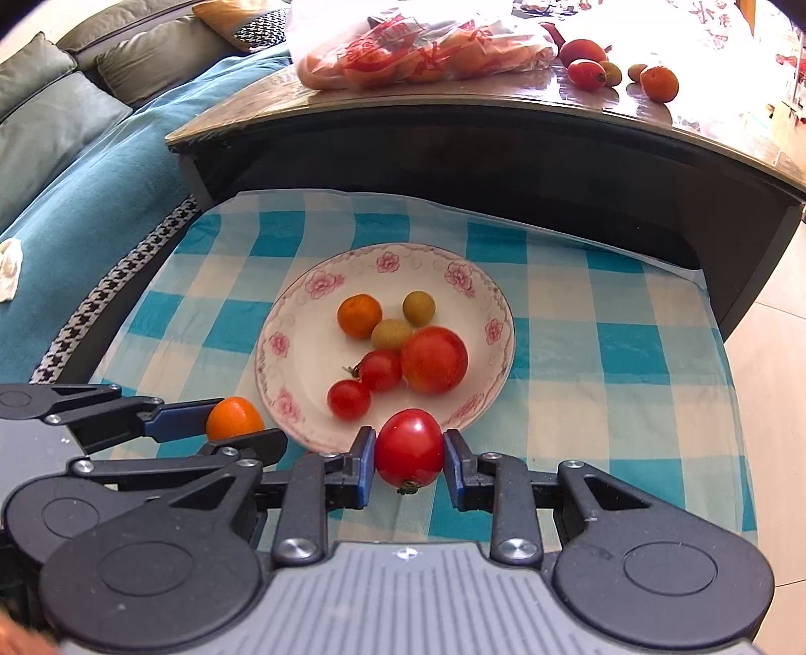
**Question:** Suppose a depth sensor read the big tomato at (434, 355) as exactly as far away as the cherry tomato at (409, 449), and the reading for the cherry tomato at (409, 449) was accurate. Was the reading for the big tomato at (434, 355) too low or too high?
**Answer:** too low

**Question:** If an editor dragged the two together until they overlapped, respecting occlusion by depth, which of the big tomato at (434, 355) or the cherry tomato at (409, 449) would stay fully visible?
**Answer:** the cherry tomato

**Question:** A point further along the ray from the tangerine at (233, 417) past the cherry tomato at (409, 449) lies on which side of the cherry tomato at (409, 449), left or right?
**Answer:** right

